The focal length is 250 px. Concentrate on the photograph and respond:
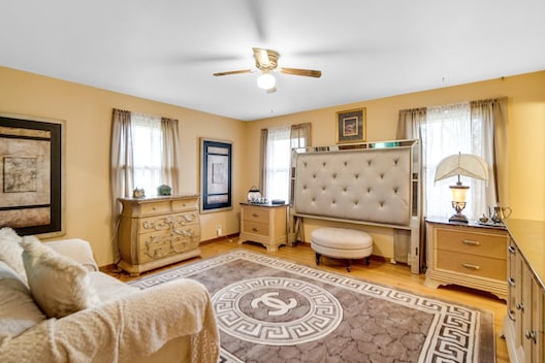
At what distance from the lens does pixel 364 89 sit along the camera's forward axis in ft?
11.0

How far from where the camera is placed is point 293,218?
448 cm

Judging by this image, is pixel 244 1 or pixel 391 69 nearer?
pixel 244 1

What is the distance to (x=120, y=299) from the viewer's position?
1042 mm

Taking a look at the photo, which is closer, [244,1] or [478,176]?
[244,1]

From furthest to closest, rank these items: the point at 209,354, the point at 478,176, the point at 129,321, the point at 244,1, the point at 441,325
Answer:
the point at 478,176, the point at 441,325, the point at 244,1, the point at 209,354, the point at 129,321

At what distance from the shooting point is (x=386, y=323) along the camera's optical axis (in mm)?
2177

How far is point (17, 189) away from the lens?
2.67m

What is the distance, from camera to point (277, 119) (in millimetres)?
4919

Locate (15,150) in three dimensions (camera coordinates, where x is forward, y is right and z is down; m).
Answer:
(2.65, -2.74, -0.34)

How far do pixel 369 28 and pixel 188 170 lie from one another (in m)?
3.41

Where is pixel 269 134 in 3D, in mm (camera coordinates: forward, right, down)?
(4932, -54, -926)

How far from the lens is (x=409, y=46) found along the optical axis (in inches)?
87.3

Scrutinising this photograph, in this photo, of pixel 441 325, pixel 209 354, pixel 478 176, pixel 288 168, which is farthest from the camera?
pixel 288 168

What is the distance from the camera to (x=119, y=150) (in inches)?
134

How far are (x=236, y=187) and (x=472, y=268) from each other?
12.7 ft

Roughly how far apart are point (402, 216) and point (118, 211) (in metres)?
3.80

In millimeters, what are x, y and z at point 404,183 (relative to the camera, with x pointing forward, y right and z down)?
(3359, 1725, 14)

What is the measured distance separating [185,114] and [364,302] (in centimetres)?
375

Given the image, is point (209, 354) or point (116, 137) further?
point (116, 137)

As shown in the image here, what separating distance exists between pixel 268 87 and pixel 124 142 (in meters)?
2.33

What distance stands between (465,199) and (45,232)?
479 cm

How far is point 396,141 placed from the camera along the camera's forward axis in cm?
342
